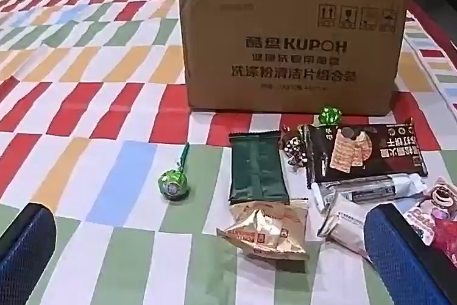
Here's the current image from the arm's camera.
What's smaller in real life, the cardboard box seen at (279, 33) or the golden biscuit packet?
golden biscuit packet
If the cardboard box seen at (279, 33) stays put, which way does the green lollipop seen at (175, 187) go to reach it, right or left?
right
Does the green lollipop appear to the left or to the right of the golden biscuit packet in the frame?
left
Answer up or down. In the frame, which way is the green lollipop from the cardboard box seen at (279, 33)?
down
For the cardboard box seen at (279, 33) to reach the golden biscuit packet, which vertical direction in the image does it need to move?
down
